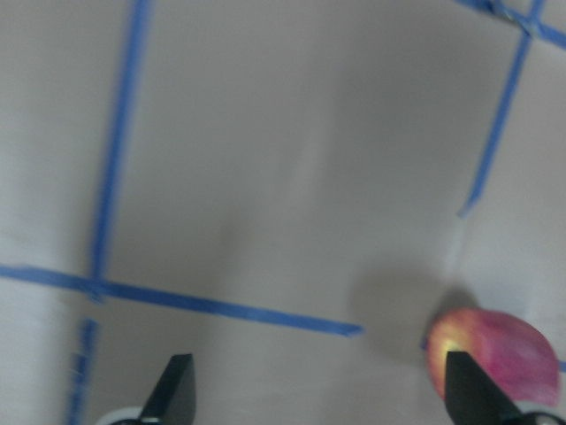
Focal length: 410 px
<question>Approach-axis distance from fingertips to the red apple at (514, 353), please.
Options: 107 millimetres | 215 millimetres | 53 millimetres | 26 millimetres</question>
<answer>107 millimetres</answer>
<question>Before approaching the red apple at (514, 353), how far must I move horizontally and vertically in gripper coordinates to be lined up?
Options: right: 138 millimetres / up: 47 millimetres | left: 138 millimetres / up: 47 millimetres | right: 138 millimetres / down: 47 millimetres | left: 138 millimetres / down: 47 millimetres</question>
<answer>right: 138 millimetres / down: 47 millimetres</answer>
